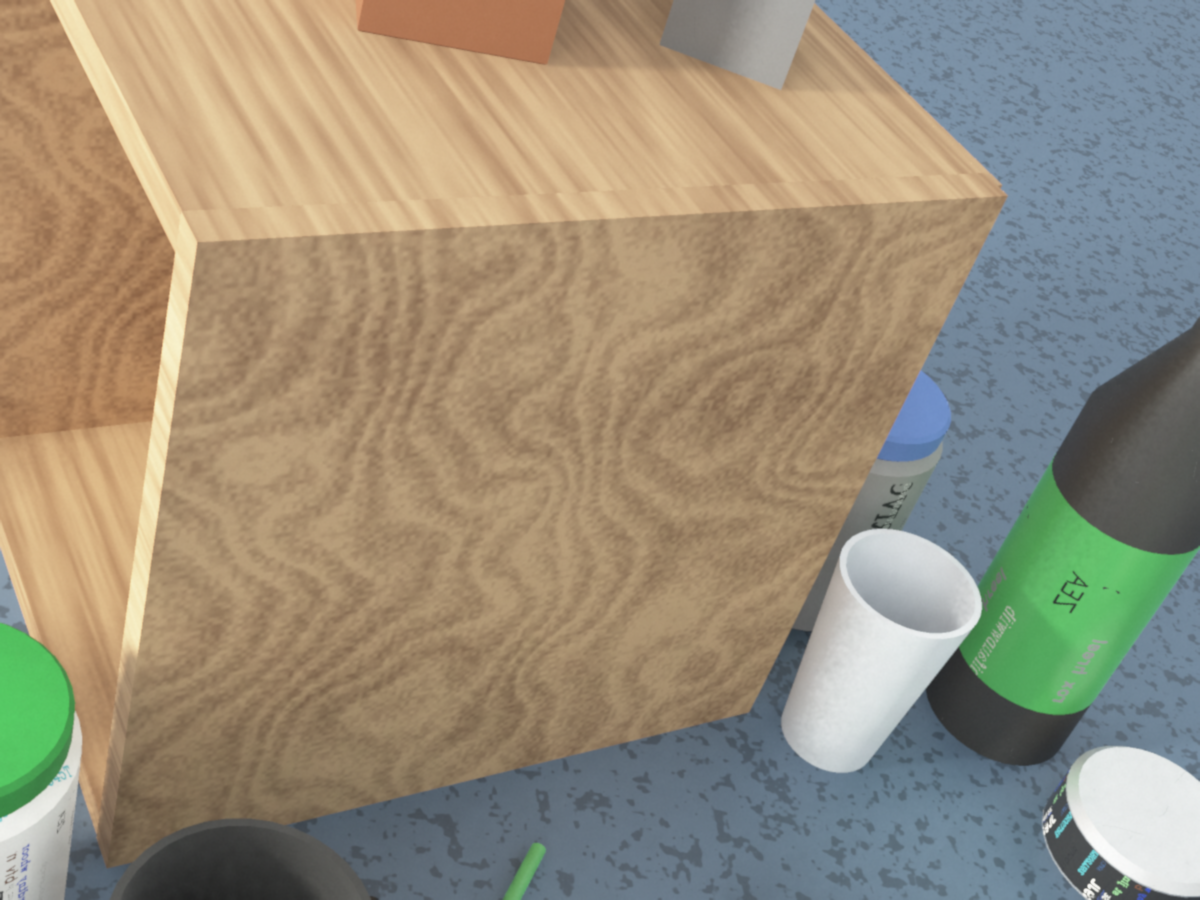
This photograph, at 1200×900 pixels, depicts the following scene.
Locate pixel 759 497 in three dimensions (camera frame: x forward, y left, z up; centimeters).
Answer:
(68.9, -6.5, -1.9)

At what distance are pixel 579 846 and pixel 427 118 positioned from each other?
33.1 centimetres

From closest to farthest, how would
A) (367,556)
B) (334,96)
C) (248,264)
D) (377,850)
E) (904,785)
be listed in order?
(248,264)
(334,96)
(367,556)
(377,850)
(904,785)

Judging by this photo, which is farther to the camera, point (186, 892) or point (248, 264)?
point (186, 892)

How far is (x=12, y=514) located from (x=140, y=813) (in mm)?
185

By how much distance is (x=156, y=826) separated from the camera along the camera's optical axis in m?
0.653

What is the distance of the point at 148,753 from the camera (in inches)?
24.38

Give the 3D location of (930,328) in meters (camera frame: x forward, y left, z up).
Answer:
(0.663, -0.130, 0.048)

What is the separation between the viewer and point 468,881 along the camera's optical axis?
0.698 m

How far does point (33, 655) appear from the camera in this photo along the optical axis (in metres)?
0.548

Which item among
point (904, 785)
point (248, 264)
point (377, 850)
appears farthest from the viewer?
point (904, 785)

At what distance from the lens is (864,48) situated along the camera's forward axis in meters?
1.435

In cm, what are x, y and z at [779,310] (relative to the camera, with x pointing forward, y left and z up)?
(61.2, -6.5, 5.1)

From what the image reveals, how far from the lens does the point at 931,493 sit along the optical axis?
3.235ft

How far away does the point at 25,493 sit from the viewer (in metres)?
0.772

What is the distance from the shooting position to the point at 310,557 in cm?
58.6

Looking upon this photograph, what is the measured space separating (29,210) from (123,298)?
0.068m

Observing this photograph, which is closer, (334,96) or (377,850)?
(334,96)

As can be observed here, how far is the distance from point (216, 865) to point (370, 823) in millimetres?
146

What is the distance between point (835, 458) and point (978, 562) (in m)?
0.285

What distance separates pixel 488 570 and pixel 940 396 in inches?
11.17

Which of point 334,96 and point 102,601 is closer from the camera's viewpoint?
point 334,96

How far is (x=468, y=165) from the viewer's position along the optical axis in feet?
1.776
